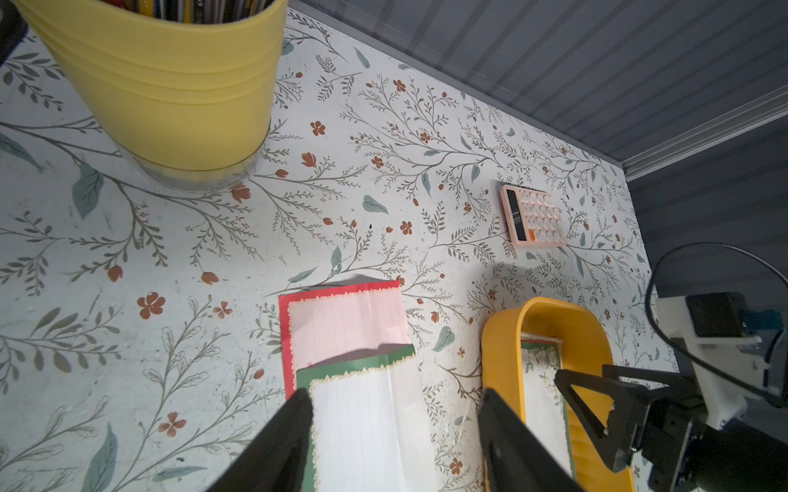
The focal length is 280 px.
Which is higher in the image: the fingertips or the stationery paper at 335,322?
the stationery paper at 335,322
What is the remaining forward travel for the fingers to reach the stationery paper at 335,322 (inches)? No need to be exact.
5
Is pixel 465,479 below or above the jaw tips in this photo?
below
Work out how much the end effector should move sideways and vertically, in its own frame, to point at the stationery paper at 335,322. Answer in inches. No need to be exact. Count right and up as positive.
-2, -3
